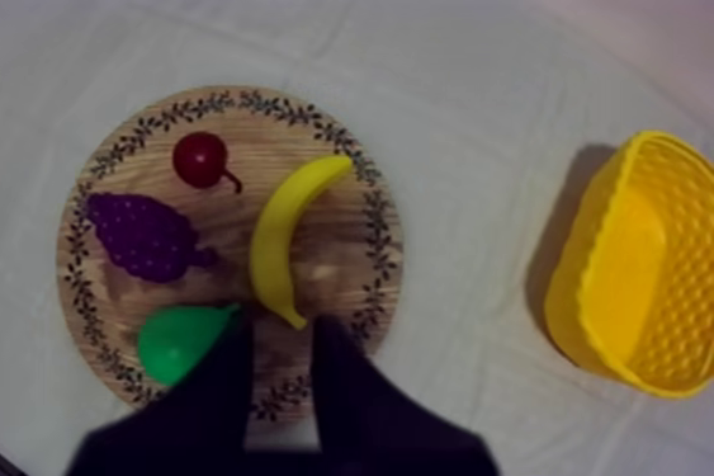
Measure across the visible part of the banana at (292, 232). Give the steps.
Real size ≈ 12.5 cm
Edge pixels: (270, 309), (315, 159)
Apparent size = sqrt((315 - 270)^2 + (309 - 159)^2) = 157 px
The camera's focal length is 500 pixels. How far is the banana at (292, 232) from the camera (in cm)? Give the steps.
Depth = focal length * real size / apparent size = 500 * 12.5 / 157 = 39.8 cm
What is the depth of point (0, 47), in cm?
44.7
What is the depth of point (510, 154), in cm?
43.9
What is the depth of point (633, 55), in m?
0.452
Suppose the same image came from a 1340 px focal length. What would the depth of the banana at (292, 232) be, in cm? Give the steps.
Depth = focal length * real size / apparent size = 1340 * 12.5 / 157 = 106.7 cm
